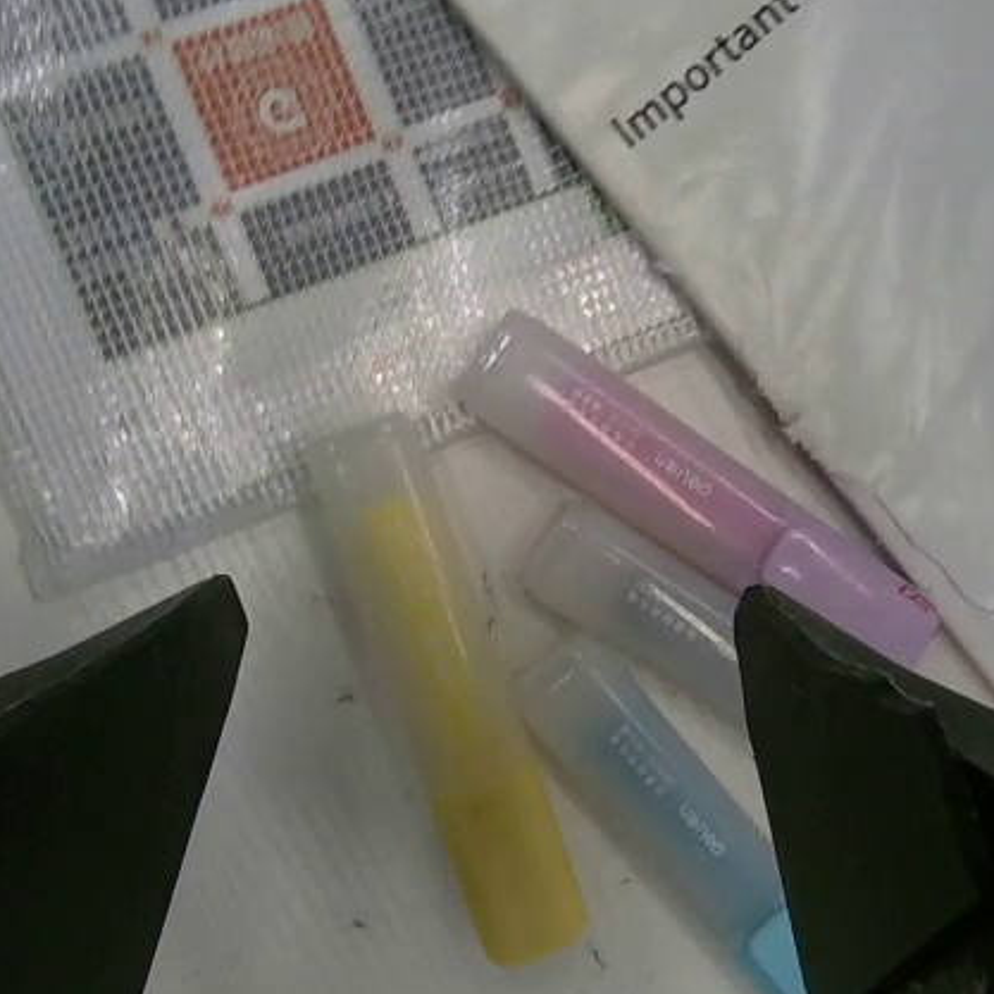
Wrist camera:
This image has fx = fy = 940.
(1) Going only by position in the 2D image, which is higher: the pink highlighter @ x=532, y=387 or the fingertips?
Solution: The pink highlighter @ x=532, y=387 is higher in the 2D image.
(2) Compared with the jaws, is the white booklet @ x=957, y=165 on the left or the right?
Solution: That's right.
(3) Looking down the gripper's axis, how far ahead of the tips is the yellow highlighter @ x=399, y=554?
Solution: 1.2 inches or so.
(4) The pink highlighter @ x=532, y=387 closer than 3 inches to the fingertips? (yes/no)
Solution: yes
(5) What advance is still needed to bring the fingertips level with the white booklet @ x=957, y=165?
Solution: That'd be 4.0 inches.
